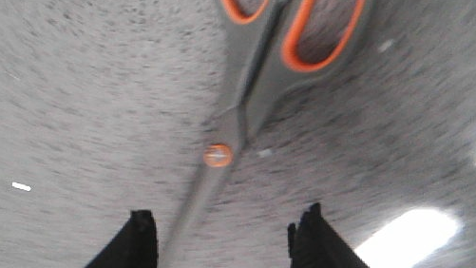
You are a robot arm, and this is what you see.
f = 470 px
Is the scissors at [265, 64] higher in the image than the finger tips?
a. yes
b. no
a
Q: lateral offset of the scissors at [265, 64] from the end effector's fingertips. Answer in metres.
right by 0.020 metres
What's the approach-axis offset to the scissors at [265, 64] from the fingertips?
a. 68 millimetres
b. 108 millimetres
b
